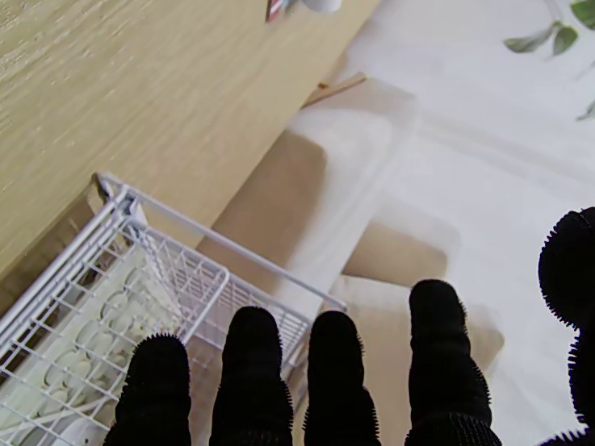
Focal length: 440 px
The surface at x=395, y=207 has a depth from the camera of 0.62 metres.
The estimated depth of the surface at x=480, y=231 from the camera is 0.61 metres.
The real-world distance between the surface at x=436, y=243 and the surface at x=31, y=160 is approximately 0.49 metres.
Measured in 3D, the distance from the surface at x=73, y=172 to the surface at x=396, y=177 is 0.46 metres.
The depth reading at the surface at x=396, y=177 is 0.64 metres.
